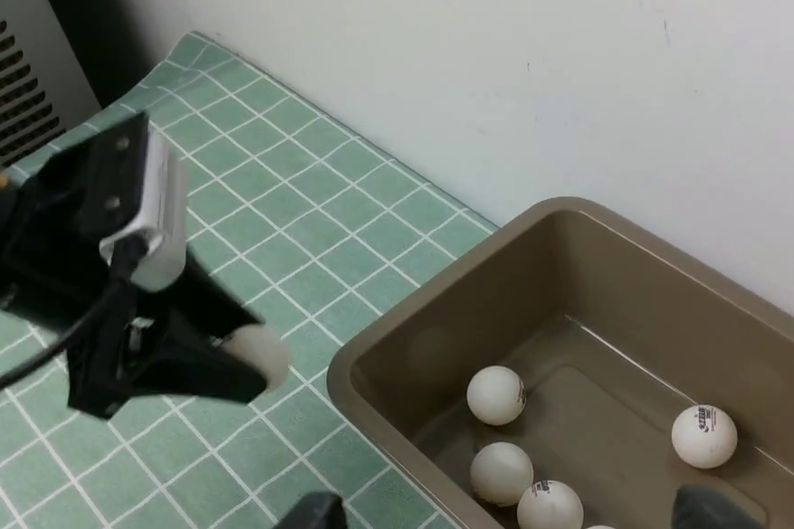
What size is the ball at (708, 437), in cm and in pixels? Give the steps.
Actual span: about 4.1 cm
Endpoints: (672, 437), (737, 437)
Span in pixels = 737 - 672 = 65 px
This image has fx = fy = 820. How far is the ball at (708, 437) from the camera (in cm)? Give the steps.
Distance = focal length * actual span / span in pixels = 820 * 4.1 / 65 = 51.7 cm
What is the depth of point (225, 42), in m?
0.889
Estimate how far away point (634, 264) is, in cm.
55.2
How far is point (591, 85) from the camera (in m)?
0.509
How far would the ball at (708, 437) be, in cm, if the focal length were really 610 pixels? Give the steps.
Distance = focal length * actual span / span in pixels = 610 * 4.1 / 65 = 38.5 cm
